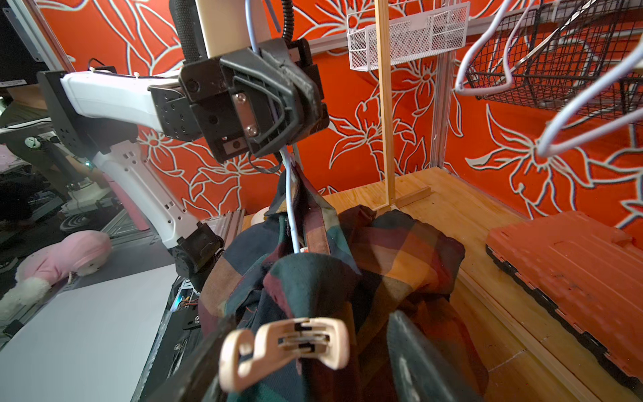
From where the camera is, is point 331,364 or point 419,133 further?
point 419,133

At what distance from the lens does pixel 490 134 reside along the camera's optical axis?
2.017 feet

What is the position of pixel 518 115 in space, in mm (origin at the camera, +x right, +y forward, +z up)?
(480, 530, 178)

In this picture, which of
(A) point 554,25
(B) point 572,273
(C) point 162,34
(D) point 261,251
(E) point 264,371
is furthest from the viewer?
(C) point 162,34

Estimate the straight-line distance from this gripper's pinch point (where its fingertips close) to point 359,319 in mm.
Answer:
127

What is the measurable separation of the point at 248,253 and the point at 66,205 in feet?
4.581

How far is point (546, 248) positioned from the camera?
15.29 inches

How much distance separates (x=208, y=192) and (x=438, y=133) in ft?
2.682

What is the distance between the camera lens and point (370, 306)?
212 mm

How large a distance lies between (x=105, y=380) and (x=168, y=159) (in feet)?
1.702

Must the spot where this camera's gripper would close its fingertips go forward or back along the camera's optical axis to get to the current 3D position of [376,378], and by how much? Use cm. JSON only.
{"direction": "forward", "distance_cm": 8.5}

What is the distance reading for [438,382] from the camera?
0.203ft

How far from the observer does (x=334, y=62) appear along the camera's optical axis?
0.655 meters

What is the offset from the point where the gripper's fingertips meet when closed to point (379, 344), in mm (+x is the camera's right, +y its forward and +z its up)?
(55, 98, -68)

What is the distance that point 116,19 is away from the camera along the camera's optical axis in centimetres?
54.5

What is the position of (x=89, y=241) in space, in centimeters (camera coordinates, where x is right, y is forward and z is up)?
(-64.1, 64.1, -12.1)

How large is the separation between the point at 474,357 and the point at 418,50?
57.0 centimetres

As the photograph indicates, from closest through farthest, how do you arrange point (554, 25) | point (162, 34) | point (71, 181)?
point (554, 25), point (162, 34), point (71, 181)

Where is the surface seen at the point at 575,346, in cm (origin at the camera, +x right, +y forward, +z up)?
(36.8, 31.7, -19.8)

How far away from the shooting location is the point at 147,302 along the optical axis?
1.738 ft

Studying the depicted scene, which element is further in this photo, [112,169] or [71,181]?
[71,181]

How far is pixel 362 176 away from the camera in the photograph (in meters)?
0.836

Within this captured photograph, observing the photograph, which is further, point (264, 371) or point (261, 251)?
point (261, 251)

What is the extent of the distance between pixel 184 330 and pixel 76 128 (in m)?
0.376

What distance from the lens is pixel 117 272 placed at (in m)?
0.642

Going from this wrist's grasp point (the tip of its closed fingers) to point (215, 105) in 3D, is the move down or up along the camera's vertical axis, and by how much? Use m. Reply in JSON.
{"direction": "up", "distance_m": 0.111}

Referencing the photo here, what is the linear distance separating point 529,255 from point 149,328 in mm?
735
